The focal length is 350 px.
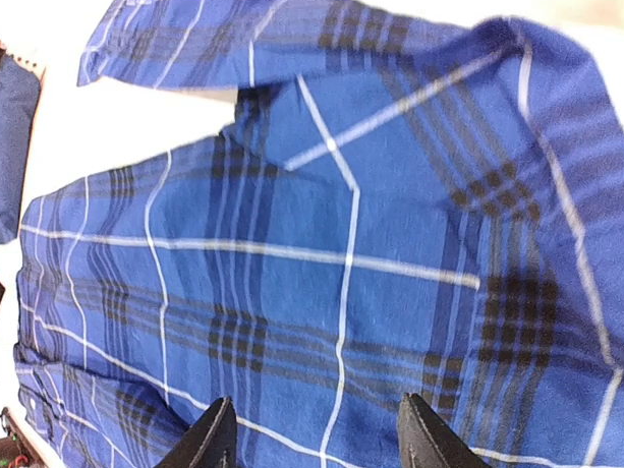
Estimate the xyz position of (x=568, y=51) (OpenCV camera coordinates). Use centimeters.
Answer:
(8.3, -5.9, 8.0)

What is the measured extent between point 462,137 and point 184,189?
0.150 meters

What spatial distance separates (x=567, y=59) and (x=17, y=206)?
607mm

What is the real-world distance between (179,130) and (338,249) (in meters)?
0.151

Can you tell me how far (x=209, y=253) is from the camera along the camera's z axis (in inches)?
7.42

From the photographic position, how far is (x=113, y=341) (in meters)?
0.249

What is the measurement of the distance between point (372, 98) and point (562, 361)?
14.5 centimetres

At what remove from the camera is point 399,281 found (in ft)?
0.508

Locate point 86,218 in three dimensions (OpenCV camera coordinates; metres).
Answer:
(-0.196, -0.014, 0.258)

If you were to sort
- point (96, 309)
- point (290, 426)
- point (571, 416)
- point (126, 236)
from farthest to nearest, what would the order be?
1. point (96, 309)
2. point (126, 236)
3. point (290, 426)
4. point (571, 416)

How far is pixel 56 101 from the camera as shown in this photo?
366 millimetres

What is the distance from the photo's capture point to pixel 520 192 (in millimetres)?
128

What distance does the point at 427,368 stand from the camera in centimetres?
14.5

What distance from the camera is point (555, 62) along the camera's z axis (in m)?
0.086

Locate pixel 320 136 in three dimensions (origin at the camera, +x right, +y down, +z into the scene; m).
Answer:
(0.004, -0.047, 0.164)

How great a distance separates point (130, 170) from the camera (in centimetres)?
23.2

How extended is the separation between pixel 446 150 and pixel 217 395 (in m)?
0.190

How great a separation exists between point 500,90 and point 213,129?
6.72 inches

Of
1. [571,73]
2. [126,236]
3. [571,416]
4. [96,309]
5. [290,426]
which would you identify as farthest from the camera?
[96,309]

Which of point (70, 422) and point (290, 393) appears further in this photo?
point (70, 422)

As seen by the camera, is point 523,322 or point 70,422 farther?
point 70,422

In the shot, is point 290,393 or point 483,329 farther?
point 290,393

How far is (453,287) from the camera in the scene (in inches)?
5.69
